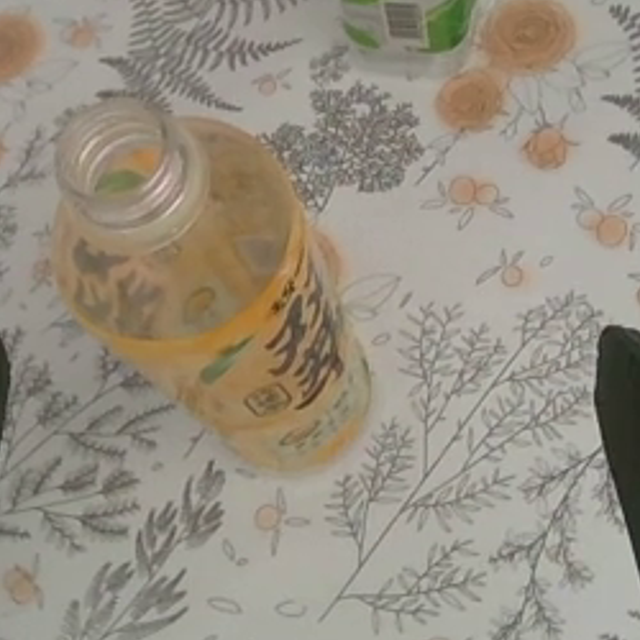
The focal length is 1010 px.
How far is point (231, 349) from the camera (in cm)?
24.1
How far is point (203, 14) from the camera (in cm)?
47.9
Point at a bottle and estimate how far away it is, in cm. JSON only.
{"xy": [185, 264], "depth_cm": 22.3}
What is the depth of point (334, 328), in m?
0.295
